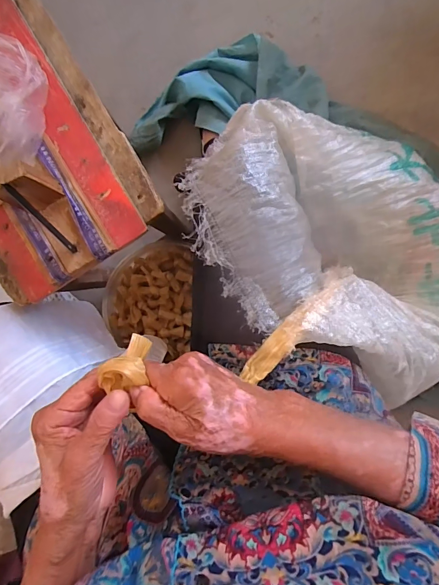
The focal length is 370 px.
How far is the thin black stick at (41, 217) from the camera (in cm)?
38.1
